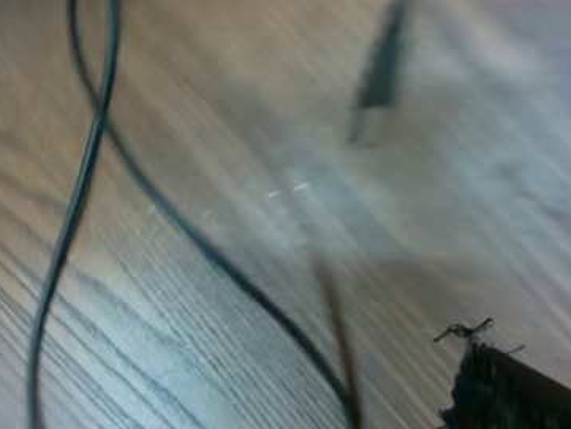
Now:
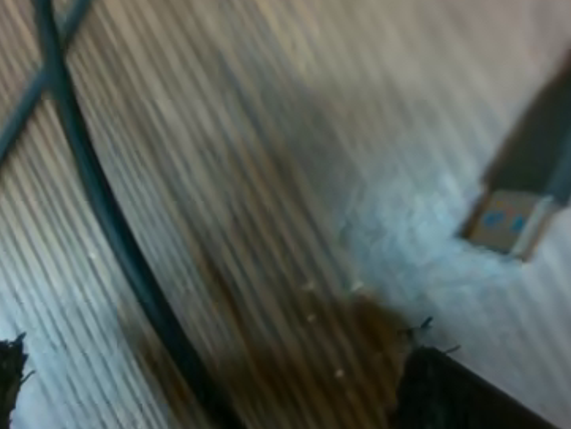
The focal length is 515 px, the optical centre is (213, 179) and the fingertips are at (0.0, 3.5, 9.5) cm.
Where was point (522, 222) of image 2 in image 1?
[372, 125]
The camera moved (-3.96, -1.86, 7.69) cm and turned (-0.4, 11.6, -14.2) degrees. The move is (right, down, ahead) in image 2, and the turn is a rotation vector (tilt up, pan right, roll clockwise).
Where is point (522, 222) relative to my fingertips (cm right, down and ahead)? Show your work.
In image 1: (372, 125)
Lens distortion: small
Without the rotation = (372, 125) rotated by (0.4, -11.6, 14.2) degrees = (272, 150)
Disparity in x = 272 - 522 = -250 px
Pixels from centre = 272 - 213 = 59 px
Depth = (focal length · move right - pixels from centre · move ahead) / disparity = (515 · (-3.96) - 59 · 7.69) / (-250) = (-2039.4 - 453.71) / (-250) = -2493.11 / (-250) = 10.0 cm
Right of the camera = (x - centre x) · depth / focal length = (522 - 213) · 10.0 / 515 = 6.0 cm
Down from the camera = (y - centre y) · depth / focal length = (222 - 179) · 10.0 / 515 = 0.8 cm
From the fingertips = (right, down, depth) - fingertips = (6.0, 0.8, 10.0) - (0.0, 3.5, 9.5) = (6.0, -2.7, 0.5) cm
Between the fingers? no
